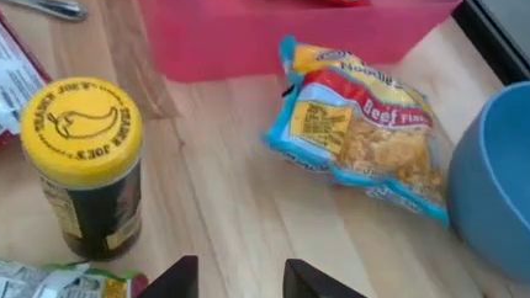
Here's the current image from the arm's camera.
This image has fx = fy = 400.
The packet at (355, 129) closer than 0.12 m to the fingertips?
no
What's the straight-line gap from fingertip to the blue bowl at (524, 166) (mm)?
Something like 319 mm.
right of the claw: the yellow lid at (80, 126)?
no
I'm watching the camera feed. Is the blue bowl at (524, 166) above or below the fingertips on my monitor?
The blue bowl at (524, 166) appears above the fingertips in the frame.
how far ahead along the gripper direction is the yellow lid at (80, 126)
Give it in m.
Approx. 0.066 m.
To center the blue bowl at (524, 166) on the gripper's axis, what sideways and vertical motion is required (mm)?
To center the blue bowl at (524, 166) on the tool axis, the gripper moves 239 mm to the right and 26 mm down.
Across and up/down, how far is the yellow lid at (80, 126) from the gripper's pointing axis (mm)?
Move the gripper 61 mm to the left and 29 mm up.
